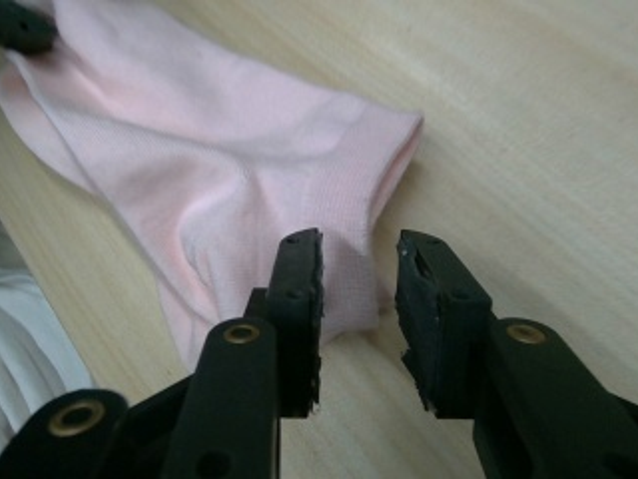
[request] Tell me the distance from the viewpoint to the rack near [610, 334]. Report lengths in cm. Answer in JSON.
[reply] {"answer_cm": null}
[request] Where in the image do you see any cloth, and how far from the camera (in cm)? Answer in JSON.
[reply] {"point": [230, 158], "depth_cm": 13.6}
